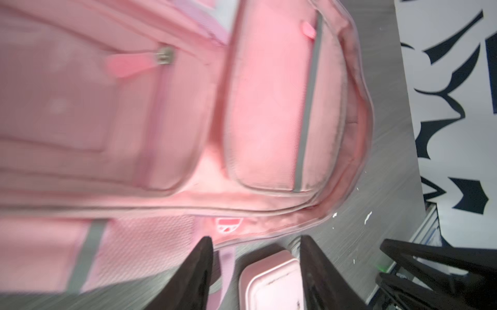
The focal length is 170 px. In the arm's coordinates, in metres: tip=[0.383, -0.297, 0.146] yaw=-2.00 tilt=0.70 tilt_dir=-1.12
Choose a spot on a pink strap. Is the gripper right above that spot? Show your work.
Pink strap: pixel (226, 253)
Where the gripper would land: (214, 214)
Gap right in the picture ~ 0.023 m
Gap up in the picture ~ -0.051 m
Picture right, in the arm's axes = (cos(yaw), sin(yaw)) = (cos(-2.00), sin(-2.00)) = (-0.416, -0.909)
Picture up, in the arm's axes = (-sin(yaw), cos(yaw)) = (0.909, -0.416)
Move = gap right * picture right + gap up * picture up = 0.023 * (-0.416, -0.909) + (-0.051) * (0.909, -0.416) = (-0.056, 0.000) m
Goal = tip + move = (0.383, -0.297) + (-0.056, 0.000) = (0.327, -0.297) m
Distance to move = sqrt((-0.056)**2 + 0.000**2) = 0.056 m
Lined up (within 0.02 m)? 0.056 >= 0.02, so no
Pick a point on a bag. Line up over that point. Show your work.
Bag: pixel (187, 115)
Where the gripper would land: (214, 214)
Gap right in the picture ~ -0.027 m
Gap up in the picture ~ 0.078 m
Picture right, in the arm's axes = (cos(yaw), sin(yaw)) = (cos(-2.00), sin(-2.00)) = (-0.416, -0.909)
Picture up, in the arm's axes = (-sin(yaw), cos(yaw)) = (0.909, -0.416)
Move = gap right * picture right + gap up * picture up = -0.027 * (-0.416, -0.909) + 0.078 * (0.909, -0.416) = (0.082, -0.008) m
Goal = tip + move = (0.383, -0.297) + (0.082, -0.008) = (0.465, -0.305) m
Distance to move = sqrt(0.082**2 + (-0.008)**2) = 0.082 m
Lined up before moving (within 0.02 m)? 0.082 >= 0.02, so no
